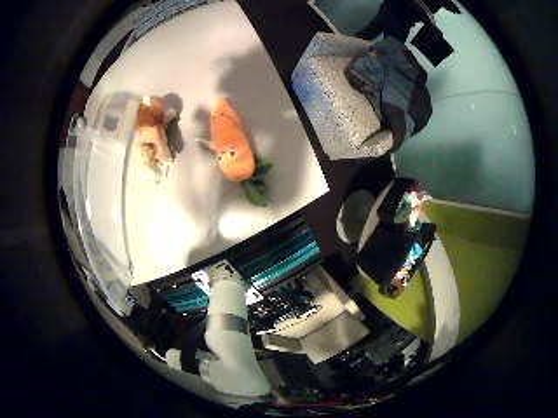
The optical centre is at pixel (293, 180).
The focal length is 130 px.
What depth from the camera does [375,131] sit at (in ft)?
2.751

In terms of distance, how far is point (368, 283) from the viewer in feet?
4.339

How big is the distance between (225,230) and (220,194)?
0.262ft

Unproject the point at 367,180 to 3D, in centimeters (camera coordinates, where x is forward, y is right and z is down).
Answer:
(144.1, 84.4, 3.5)

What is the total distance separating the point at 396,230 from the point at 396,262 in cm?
22.9

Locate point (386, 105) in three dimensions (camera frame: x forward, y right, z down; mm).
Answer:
(739, 643, -512)

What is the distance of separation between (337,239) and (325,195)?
1.797ft

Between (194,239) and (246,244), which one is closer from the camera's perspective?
(194,239)

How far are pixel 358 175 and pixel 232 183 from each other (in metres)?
1.416

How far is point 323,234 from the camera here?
126.8 cm

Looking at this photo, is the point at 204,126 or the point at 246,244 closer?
the point at 204,126

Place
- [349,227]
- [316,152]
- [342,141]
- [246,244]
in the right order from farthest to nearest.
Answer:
[349,227], [316,152], [342,141], [246,244]

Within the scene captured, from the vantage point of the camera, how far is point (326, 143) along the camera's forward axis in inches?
40.97

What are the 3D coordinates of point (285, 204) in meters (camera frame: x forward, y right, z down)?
(0.289, -0.024, 0.061)

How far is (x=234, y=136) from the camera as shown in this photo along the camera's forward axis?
196 mm

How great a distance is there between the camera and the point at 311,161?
0.306 meters

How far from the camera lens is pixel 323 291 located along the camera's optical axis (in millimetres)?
801

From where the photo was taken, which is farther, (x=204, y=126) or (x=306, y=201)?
(x=306, y=201)

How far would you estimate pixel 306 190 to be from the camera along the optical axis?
0.305m

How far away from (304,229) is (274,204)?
0.134 meters

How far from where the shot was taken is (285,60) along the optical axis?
1.044 metres

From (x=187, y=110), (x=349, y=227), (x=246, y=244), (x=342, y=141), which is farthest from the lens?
(x=349, y=227)

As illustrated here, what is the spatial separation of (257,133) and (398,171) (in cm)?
209.7
